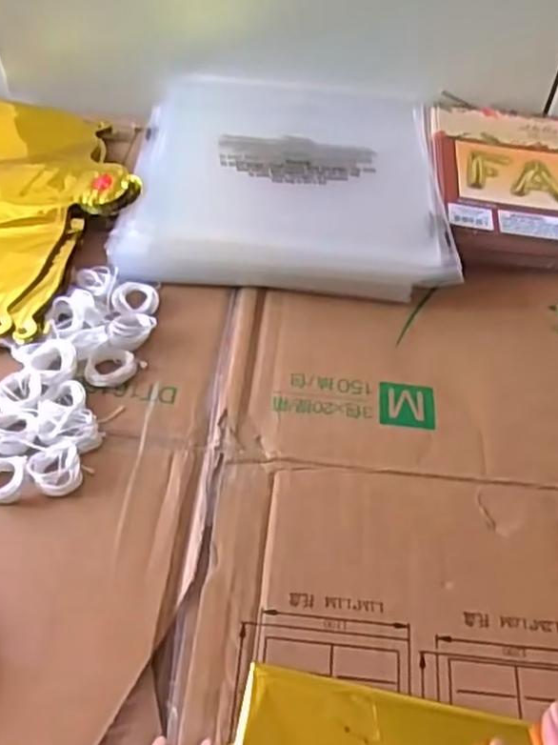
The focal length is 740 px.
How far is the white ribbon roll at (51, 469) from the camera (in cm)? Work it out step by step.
Opposite edges: (29, 475), (79, 453)
True size: about 2.9 cm
Size in the image = sqrt((79 - 29)^2 + (475 - 453)^2) = 55 px
Distance = focal length * true size / size in the image = 740 * 2.9 / 55 = 39.0 cm
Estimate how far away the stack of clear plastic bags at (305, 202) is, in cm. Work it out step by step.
Opposite edges: (106, 242), (462, 271)
True size: about 26.9 cm
Size in the image = sqrt((462 - 106)^2 + (271 - 242)^2) = 357 px
Distance = focal length * true size / size in the image = 740 * 26.9 / 357 = 55.8 cm
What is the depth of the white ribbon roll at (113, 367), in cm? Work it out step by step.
Opposite edges: (82, 370), (137, 370)
True size: about 3.4 cm
Size in the image = 137 - 82 = 55 px
Distance = focal length * true size / size in the image = 740 * 3.4 / 55 = 45.7 cm
